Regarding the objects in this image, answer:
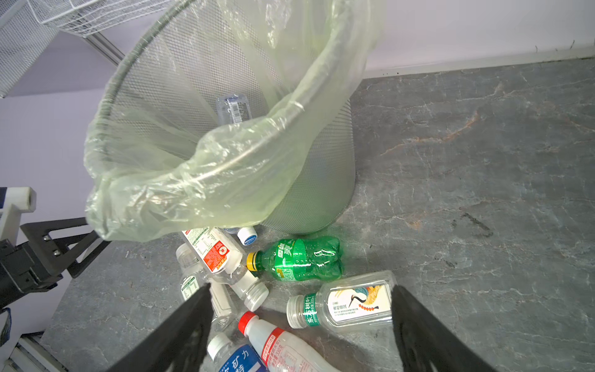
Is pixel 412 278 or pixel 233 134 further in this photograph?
pixel 412 278

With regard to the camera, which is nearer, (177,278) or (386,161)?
(386,161)

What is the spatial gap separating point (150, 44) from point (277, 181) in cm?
24.4

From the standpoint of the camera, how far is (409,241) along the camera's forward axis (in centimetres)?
33.0

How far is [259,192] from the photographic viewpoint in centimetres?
15.0

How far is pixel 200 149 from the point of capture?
123 mm

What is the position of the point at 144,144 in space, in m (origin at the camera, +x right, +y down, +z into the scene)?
(-0.161, -0.035, 0.216)

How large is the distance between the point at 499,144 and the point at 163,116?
502 millimetres

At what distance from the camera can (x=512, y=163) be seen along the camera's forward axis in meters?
0.324

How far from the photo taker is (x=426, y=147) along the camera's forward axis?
0.376 metres

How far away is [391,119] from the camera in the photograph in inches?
16.53

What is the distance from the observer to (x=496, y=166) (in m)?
0.329

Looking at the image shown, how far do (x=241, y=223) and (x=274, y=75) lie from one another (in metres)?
0.222

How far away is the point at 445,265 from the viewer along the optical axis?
11.92 inches

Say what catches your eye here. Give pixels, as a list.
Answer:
- clear bottle (233, 108)

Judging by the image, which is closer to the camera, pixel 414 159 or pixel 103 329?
pixel 414 159

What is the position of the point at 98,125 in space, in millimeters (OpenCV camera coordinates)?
(-188, -48, 195)

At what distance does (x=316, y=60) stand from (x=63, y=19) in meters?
0.545
